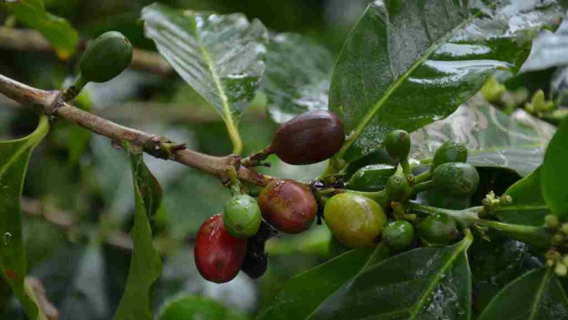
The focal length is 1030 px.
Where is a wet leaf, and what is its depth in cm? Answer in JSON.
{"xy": [488, 137], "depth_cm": 25.0}
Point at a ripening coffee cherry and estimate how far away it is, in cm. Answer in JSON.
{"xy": [308, 138], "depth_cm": 21.2}
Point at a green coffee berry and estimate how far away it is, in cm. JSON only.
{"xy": [106, 57], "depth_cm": 22.1}
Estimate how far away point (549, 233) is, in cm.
19.8
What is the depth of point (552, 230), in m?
0.198
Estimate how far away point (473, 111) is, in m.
0.262
